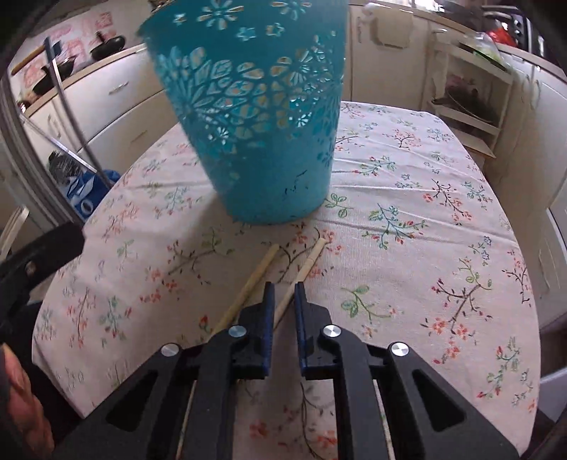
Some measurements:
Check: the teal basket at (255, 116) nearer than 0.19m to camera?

Yes.

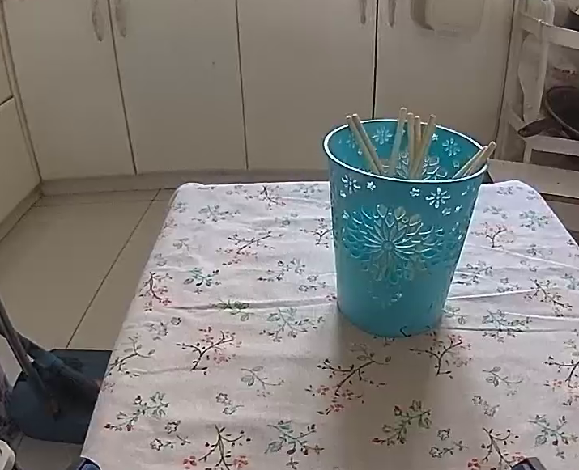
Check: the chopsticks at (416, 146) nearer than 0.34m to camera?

No.

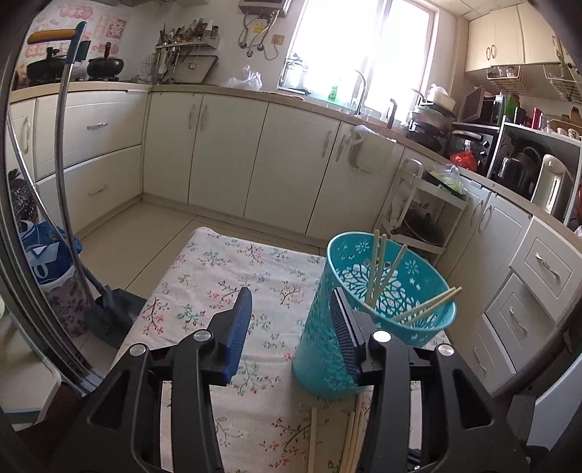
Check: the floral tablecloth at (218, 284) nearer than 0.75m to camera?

Yes.

